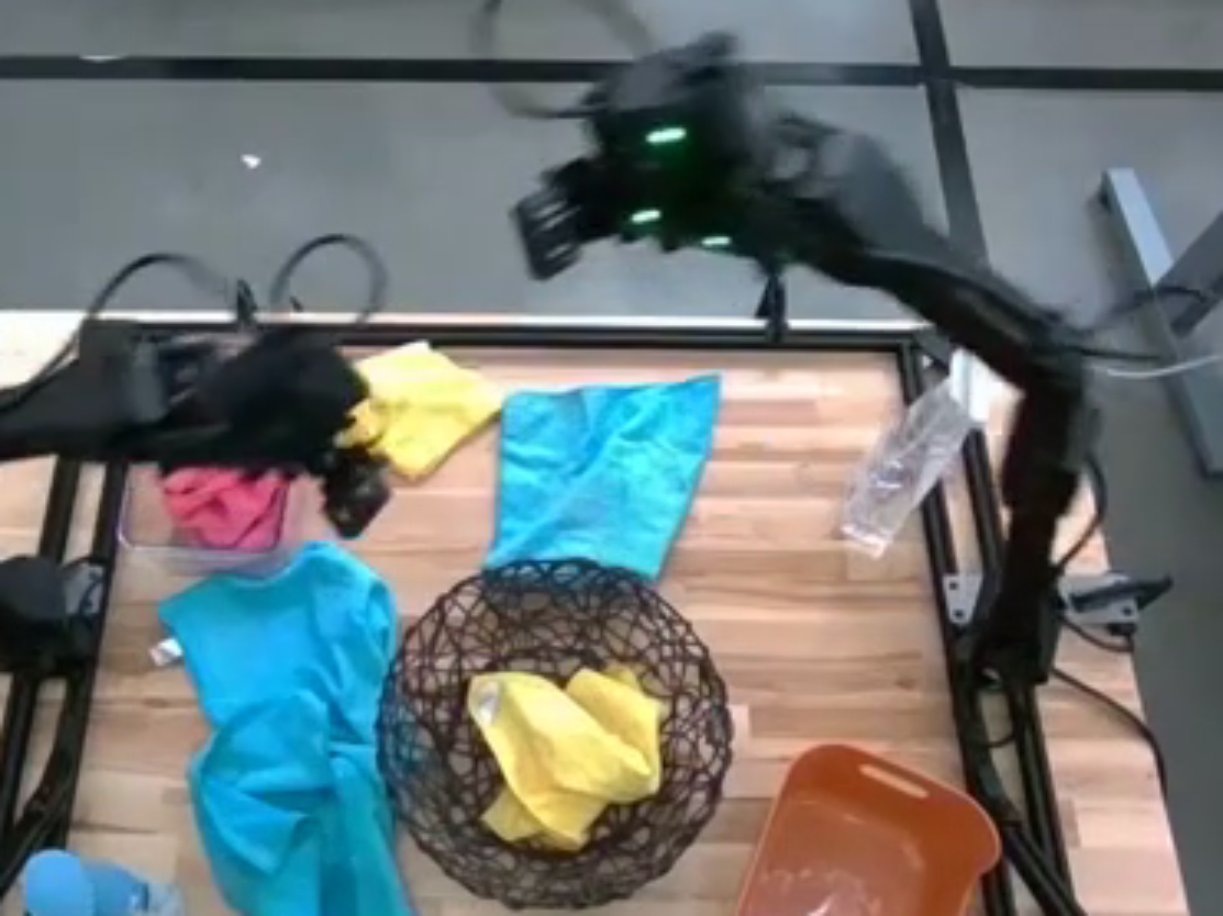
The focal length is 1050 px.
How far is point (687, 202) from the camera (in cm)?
66.4
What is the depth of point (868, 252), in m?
0.607
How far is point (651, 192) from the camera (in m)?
0.686
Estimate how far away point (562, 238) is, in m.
0.703
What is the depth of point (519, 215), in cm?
69.2
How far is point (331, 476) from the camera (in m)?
0.826
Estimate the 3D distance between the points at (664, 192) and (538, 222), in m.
0.083
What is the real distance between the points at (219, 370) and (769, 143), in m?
0.384
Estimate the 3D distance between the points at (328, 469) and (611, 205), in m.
0.297
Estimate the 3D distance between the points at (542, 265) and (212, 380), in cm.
23.8
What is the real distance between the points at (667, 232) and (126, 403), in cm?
37.0
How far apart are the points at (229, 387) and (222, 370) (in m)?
0.016
